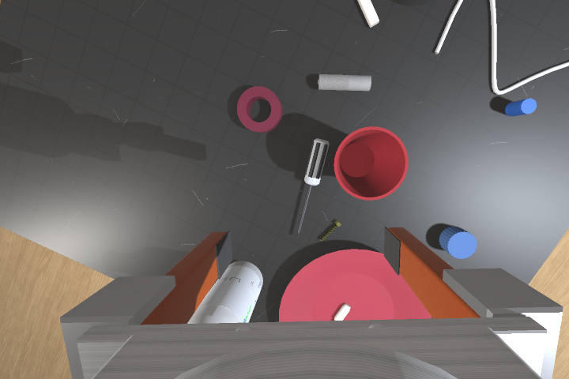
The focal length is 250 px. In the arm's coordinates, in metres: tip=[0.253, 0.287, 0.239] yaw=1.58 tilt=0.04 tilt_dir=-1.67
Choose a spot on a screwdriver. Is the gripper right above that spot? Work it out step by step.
Screwdriver: at (314, 170)
Spot straight below the gripper: (311, 189)
Error right in the image ≈ 0.005 m
Error up in the image ≈ 0.029 m
Image right, in the arm's axes = (cos(yaw), sin(yaw)) = (cos(1.58), sin(1.58)) = (-0.009, 1.000)
Image up, in the arm's axes = (-sin(yaw), cos(yaw)) = (-1.000, -0.009)
Move = error right * image right + error up * image up = 0.005 * (-0.009, 1.000) + 0.029 * (-1.000, -0.009) = (-0.029, 0.005) m
Target = tip + move = (0.253, 0.287) + (-0.029, 0.005) = (0.224, 0.292) m
Distance to move = sqrt((-0.029)^2 + 0.005^2) = 0.029 m
Lined up (within 0.02 m)? 0.029 >= 0.02, so no
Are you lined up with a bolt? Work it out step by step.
Bolt: at (330, 230)
Spot straight below the gripper: (311, 189)
Error right in the image ≈ 0.025 m
Error up in the image ≈ -0.058 m
Image right, in the arm's axes = (cos(yaw), sin(yaw)) = (cos(1.58), sin(1.58)) = (-0.009, 1.000)
Image up, in the arm's axes = (-sin(yaw), cos(yaw)) = (-1.000, -0.009)
Move = error right * image right + error up * image up = 0.025 * (-0.009, 1.000) + (-0.058) * (-1.000, -0.009) = (0.058, 0.026) m
Target = tip + move = (0.253, 0.287) + (0.058, 0.026) = (0.311, 0.313) m
Distance to move = sqrt(0.058^2 + 0.026^2) = 0.064 m
Lined up (within 0.02 m)? 0.064 >= 0.02, so no
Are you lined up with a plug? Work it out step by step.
Plug: at (342, 313)
Spot straight below the gripper: (311, 189)
Error right in the image ≈ 0.041 m
Error up in the image ≈ -0.184 m
Image right, in the arm's axes = (cos(yaw), sin(yaw)) = (cos(1.58), sin(1.58)) = (-0.009, 1.000)
Image up, in the arm's axes = (-sin(yaw), cos(yaw)) = (-1.000, -0.009)
Move = error right * image right + error up * image up = 0.041 * (-0.009, 1.000) + (-0.184) * (-1.000, -0.009) = (0.184, 0.043) m
Target = tip + move = (0.253, 0.287) + (0.184, 0.043) = (0.437, 0.330) m
Distance to move = sqrt(0.184^2 + 0.043^2) = 0.189 m
Lined up (within 0.02 m)? 0.189 >= 0.02, so no
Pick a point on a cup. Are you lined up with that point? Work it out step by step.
Cup: at (371, 163)
Spot straight below the gripper: (311, 189)
Error right in the image ≈ 0.081 m
Error up in the image ≈ 0.035 m
Image right, in the arm's axes = (cos(yaw), sin(yaw)) = (cos(1.58), sin(1.58)) = (-0.009, 1.000)
Image up, in the arm's axes = (-sin(yaw), cos(yaw)) = (-1.000, -0.009)
Move = error right * image right + error up * image up = 0.081 * (-0.009, 1.000) + 0.035 * (-1.000, -0.009) = (-0.036, 0.081) m
Target = tip + move = (0.253, 0.287) + (-0.036, 0.081) = (0.217, 0.368) m
Distance to move = sqrt((-0.036)^2 + 0.081^2) = 0.089 m
Lined up (within 0.02 m)? 0.089 >= 0.02, so no
